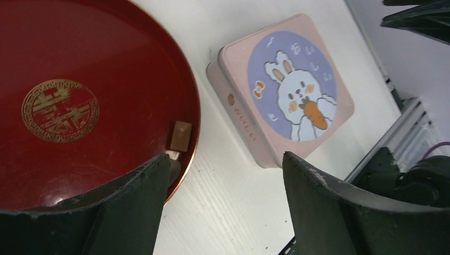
Q1. Estimate the position of the round gold sign with respect to the gripper's fingertips: three numbers x, y, z in cm, camera axes x right, y down, z forward.
A1. (-18.3, -4.3, 10.0)

